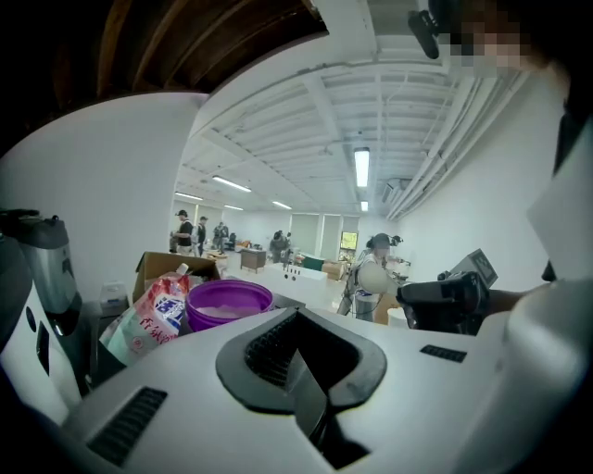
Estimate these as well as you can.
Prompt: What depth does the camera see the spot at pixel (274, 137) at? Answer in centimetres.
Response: Roughly 189.7 centimetres.

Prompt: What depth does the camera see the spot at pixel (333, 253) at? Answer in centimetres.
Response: Roughly 459.0 centimetres.

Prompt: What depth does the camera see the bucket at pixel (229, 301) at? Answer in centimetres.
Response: Roughly 30.7 centimetres.

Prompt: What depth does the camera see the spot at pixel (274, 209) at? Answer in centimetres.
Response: Roughly 481.8 centimetres.

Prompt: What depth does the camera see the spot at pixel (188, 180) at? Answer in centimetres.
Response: Roughly 341.5 centimetres.

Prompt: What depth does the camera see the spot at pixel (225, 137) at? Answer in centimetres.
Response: Roughly 186.6 centimetres.

